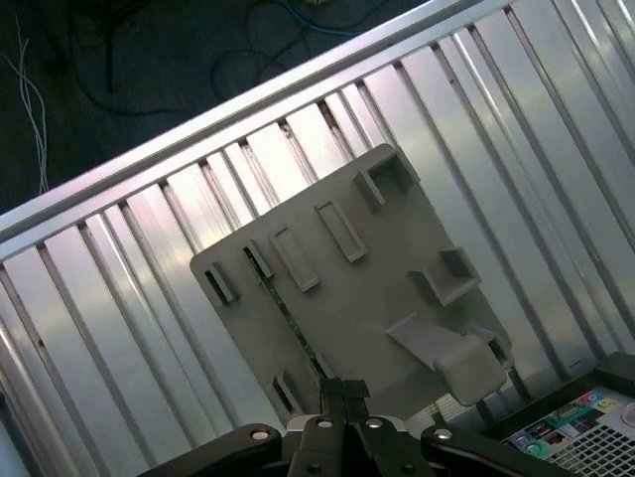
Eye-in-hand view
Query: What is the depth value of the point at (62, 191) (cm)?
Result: 34.0 centimetres
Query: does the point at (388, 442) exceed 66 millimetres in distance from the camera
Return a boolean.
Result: True
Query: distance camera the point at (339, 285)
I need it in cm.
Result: 34.0 centimetres
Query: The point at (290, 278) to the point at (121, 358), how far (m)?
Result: 0.162 metres
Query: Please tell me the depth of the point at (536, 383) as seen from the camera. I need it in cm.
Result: 35.0 centimetres
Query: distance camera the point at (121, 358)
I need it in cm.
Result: 33.9 centimetres
